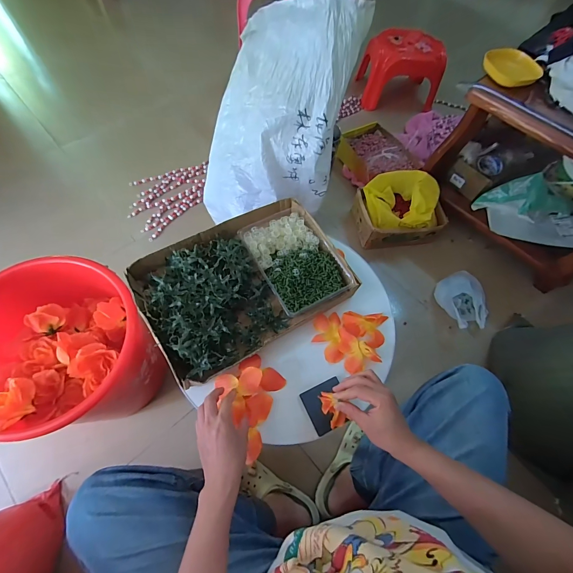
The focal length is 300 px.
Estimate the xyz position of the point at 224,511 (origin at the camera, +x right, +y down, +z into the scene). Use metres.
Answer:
(-0.082, 0.299, 0.402)

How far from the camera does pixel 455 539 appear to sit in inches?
17.43

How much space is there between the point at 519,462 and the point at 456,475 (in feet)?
2.113

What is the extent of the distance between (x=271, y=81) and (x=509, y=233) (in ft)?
3.014

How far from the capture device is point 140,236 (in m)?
1.083

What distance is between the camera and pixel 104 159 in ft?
4.034

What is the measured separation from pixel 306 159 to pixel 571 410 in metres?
0.839

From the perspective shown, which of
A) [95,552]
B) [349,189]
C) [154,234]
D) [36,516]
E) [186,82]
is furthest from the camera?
[186,82]

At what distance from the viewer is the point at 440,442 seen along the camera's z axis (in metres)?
0.513

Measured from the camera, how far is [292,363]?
0.597 m

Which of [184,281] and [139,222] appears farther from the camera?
[139,222]

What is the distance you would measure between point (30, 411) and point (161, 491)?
0.275m

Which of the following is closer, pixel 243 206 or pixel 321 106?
pixel 321 106

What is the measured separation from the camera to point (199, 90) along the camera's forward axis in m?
1.352

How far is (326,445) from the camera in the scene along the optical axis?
808 mm

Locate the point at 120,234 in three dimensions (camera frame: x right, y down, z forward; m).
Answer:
(-0.597, -0.185, 1.082)

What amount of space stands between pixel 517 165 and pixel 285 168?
0.908 metres

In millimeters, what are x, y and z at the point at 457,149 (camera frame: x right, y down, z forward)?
(569, -455, 1002)

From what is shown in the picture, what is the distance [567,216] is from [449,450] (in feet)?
3.217

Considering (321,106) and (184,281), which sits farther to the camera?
(321,106)

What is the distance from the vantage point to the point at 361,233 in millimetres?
1095

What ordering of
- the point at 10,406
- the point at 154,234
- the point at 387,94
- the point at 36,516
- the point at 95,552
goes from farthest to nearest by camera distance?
the point at 387,94 > the point at 154,234 > the point at 36,516 > the point at 10,406 > the point at 95,552

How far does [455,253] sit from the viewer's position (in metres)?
1.159
